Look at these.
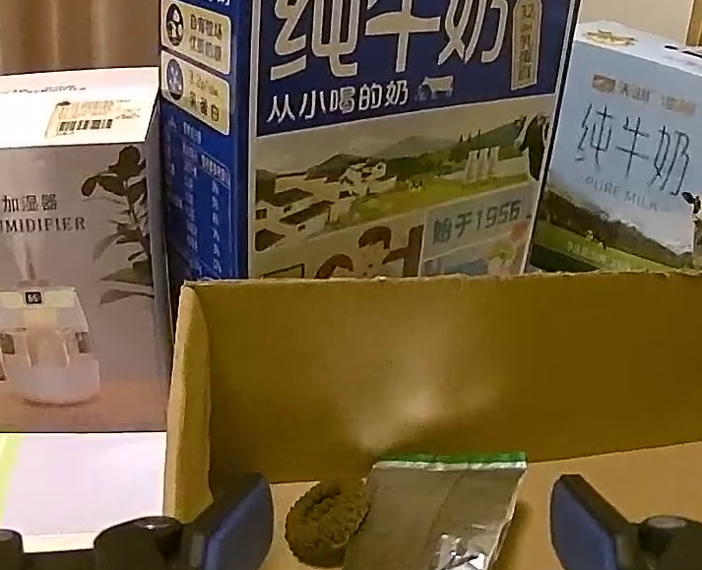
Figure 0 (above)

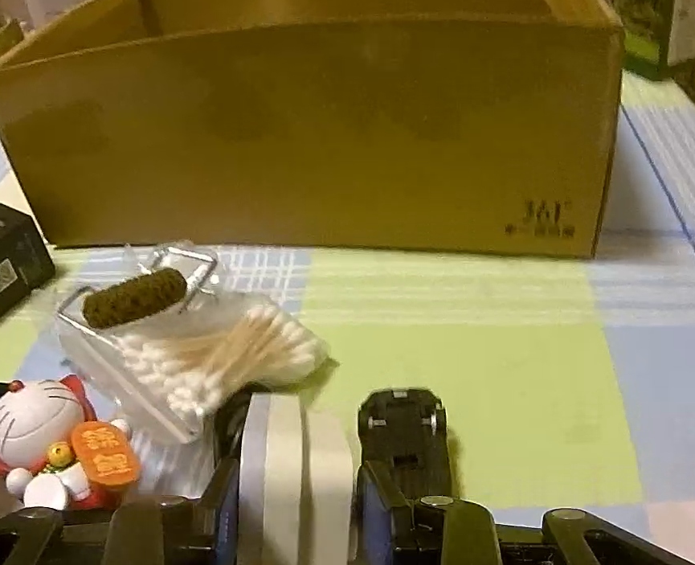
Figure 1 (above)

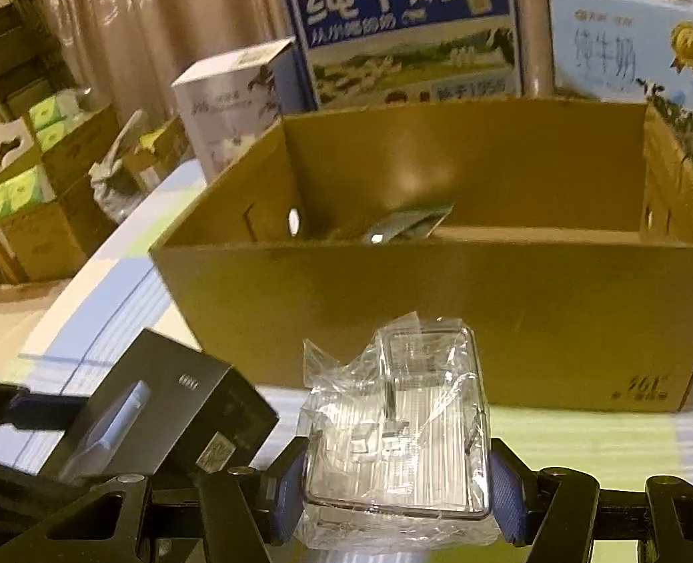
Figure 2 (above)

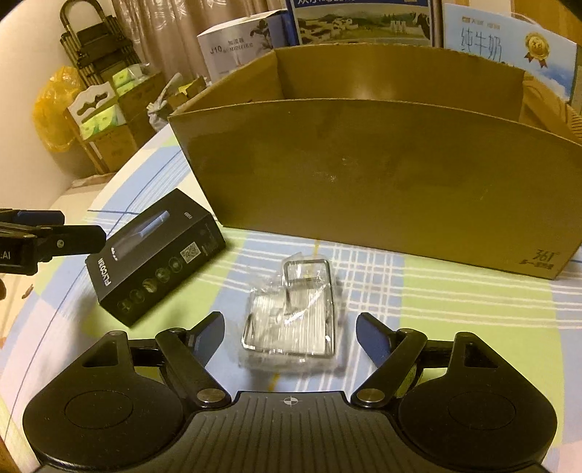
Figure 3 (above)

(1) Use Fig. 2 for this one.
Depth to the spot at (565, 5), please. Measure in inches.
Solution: It's about 19.1 inches away.
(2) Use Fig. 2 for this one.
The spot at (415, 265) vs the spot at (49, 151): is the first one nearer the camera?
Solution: yes
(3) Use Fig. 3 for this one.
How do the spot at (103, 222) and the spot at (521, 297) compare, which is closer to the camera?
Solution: Closer: the spot at (521, 297)
